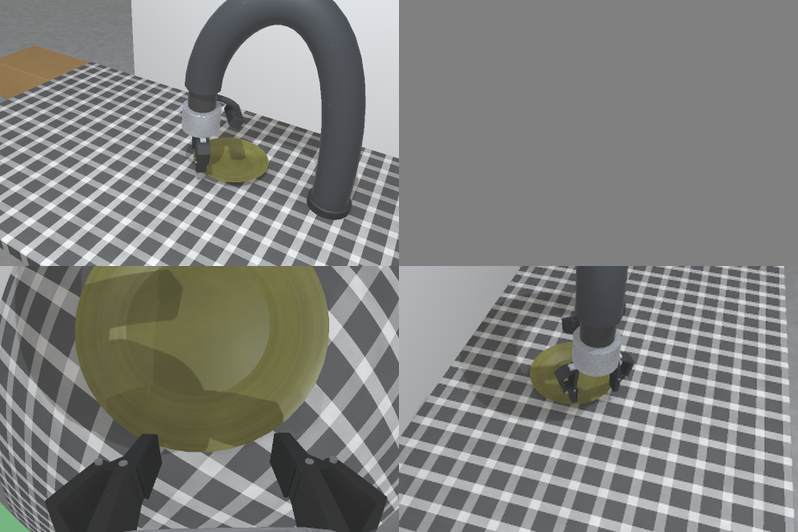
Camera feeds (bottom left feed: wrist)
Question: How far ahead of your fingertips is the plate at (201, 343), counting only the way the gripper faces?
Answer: 2.5 cm

